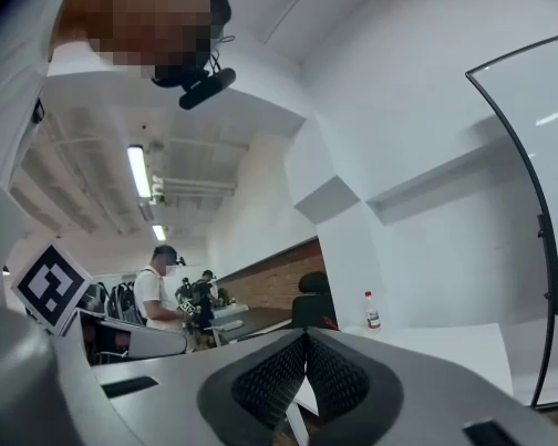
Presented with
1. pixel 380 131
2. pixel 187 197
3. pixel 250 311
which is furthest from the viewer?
pixel 187 197

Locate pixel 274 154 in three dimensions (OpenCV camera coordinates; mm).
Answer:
(-62, -723, 1734)

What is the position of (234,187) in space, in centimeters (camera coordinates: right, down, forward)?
(-73.3, -58.1, 273.5)

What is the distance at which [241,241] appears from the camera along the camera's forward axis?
2.439 metres

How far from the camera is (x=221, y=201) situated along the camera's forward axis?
3.407m

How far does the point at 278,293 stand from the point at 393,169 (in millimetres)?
1703

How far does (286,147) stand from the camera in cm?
116.5

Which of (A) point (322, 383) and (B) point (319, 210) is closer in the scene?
(A) point (322, 383)

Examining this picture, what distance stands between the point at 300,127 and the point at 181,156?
6.675 ft

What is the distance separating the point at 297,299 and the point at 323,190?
958 millimetres

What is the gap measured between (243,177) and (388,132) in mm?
2059

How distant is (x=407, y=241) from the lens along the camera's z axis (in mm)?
714

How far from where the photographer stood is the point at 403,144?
63.6 centimetres

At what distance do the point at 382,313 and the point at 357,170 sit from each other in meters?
0.779

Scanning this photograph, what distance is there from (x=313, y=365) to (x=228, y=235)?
10.126 feet

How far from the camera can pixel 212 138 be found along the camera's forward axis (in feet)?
6.694

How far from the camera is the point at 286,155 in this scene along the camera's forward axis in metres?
1.163

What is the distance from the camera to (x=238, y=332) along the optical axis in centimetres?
123.7

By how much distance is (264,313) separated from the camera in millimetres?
1785

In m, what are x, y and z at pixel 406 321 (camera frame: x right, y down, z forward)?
(0.693, 0.532, 0.656)

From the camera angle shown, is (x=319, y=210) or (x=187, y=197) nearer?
(x=319, y=210)

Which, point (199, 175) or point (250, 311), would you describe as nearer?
point (250, 311)

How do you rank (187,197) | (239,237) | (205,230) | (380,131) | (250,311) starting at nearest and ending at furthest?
(380,131)
(250,311)
(239,237)
(187,197)
(205,230)
